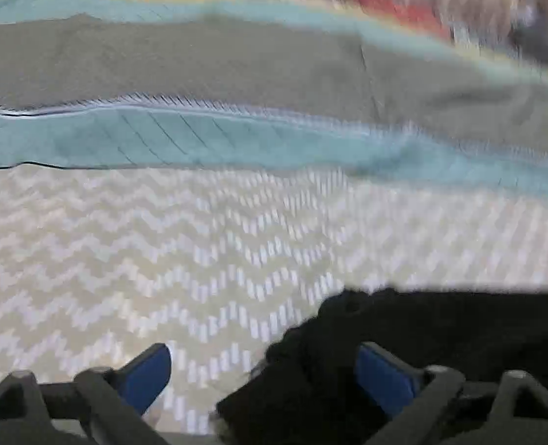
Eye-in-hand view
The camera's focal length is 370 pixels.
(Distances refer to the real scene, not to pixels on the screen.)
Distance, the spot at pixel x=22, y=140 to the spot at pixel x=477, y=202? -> 21.9 in
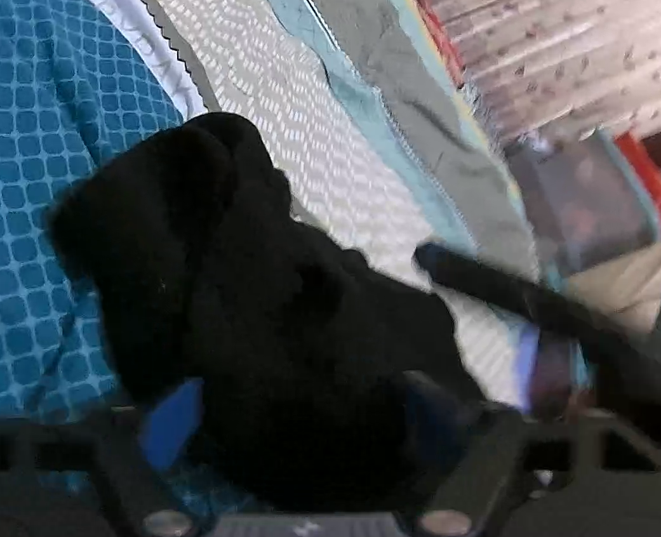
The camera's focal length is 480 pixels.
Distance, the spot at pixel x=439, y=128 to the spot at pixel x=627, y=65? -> 43.9 in
